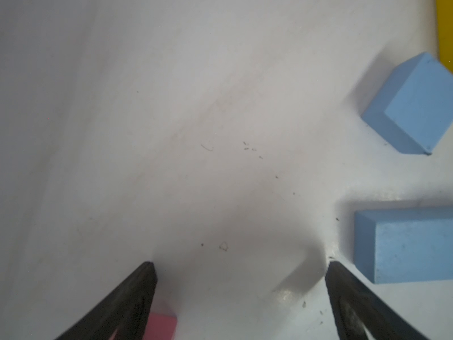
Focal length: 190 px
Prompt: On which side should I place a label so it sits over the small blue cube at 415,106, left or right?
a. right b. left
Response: a

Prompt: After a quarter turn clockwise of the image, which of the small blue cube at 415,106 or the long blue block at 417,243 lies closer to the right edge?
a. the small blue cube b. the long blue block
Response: a

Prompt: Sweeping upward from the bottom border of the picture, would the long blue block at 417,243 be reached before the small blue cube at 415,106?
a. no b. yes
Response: b

